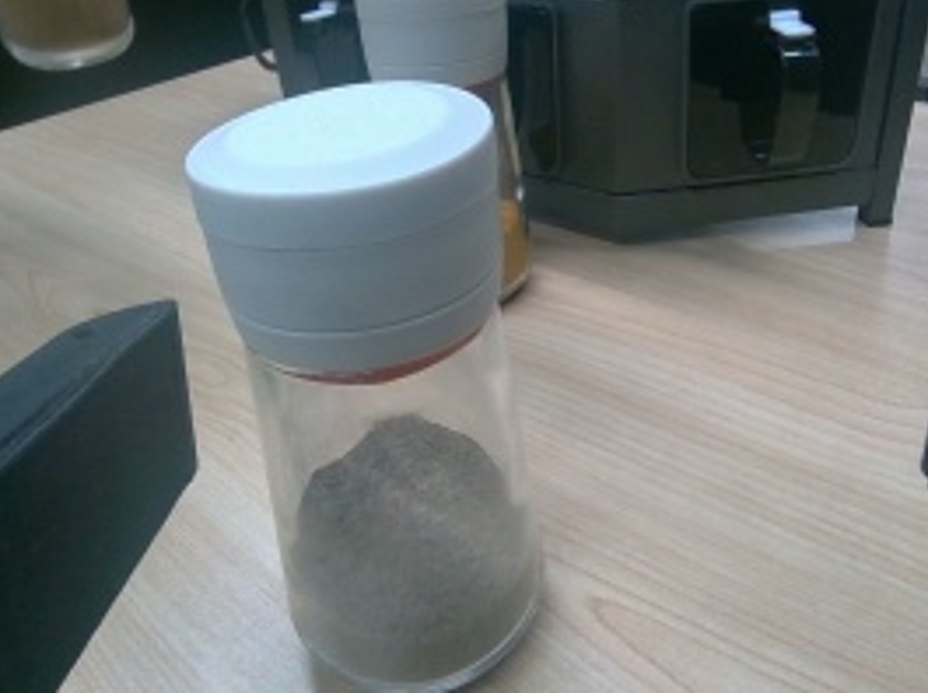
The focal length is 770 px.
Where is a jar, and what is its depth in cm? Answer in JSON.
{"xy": [344, 180], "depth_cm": 12.9}
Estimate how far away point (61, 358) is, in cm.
7.9
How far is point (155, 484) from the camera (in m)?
0.088
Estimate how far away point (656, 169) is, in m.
0.369
